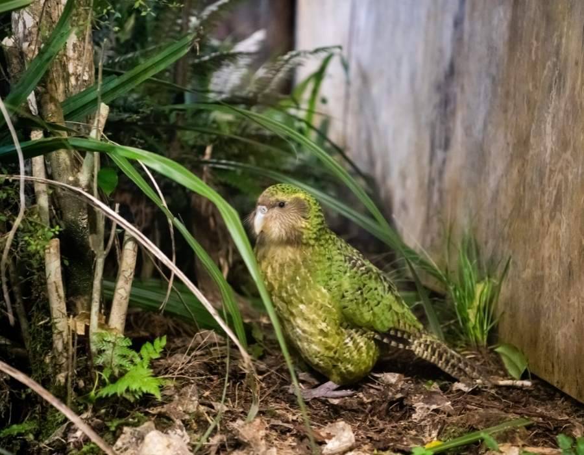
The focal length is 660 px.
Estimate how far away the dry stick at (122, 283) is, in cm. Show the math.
Edges: (131, 237), (114, 331)
True size ≈ 33.6 cm
Size in the image = √((131 - 114)² + (331 - 237)²) = 96 px
Distance from the camera = focal length × true size / size in the image = 660 × 33.6 / 96 = 231.0 cm
